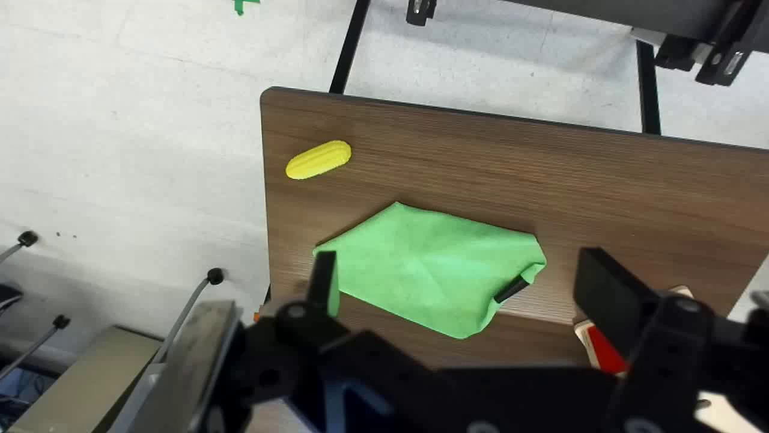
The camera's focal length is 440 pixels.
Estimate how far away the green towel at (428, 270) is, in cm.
62.7
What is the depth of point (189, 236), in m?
1.64
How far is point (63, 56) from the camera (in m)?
1.34
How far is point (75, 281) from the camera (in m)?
1.91
